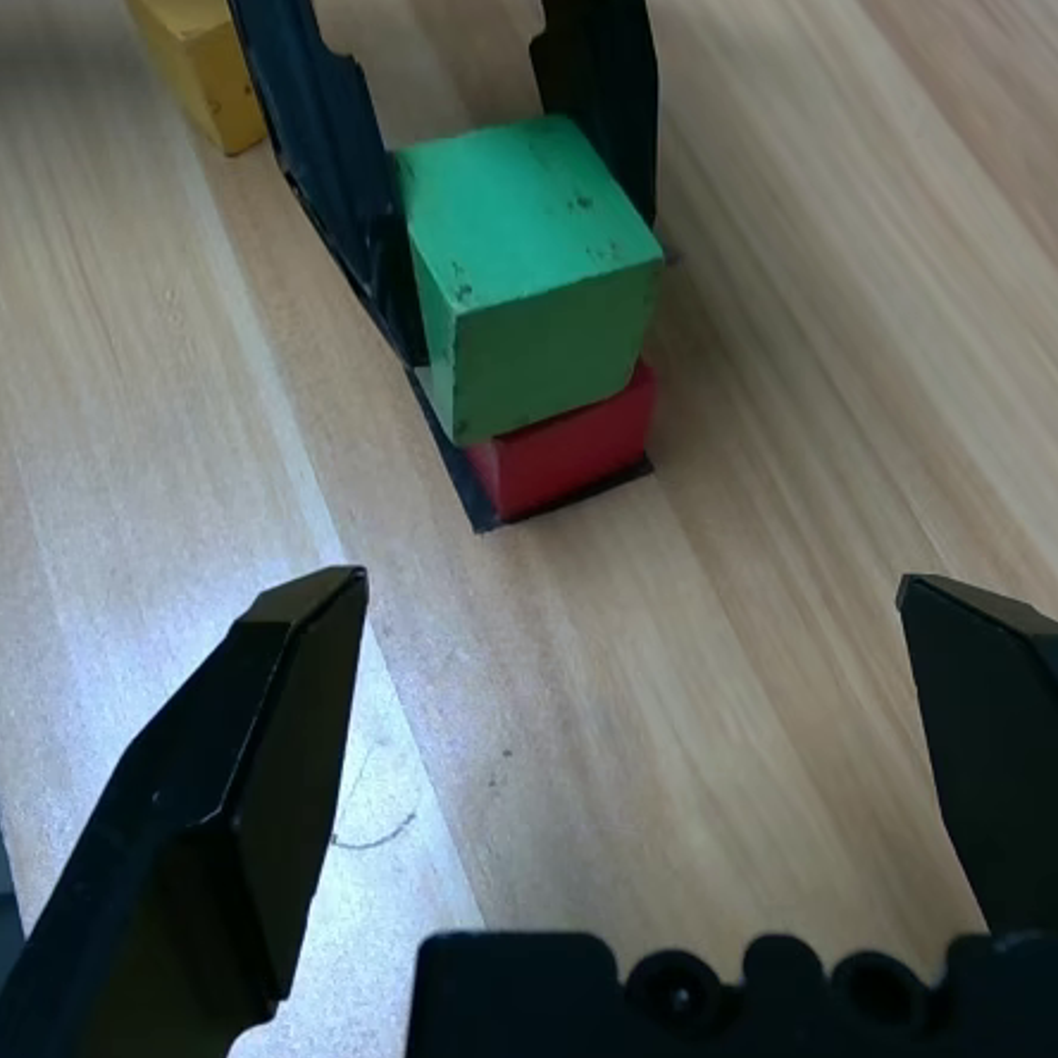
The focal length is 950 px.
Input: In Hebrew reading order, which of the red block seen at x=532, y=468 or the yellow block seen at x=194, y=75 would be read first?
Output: the red block
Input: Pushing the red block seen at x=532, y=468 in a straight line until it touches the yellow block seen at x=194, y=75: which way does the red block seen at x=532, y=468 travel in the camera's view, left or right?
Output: left
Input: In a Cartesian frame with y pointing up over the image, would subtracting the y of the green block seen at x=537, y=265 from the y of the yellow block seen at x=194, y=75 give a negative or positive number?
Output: positive
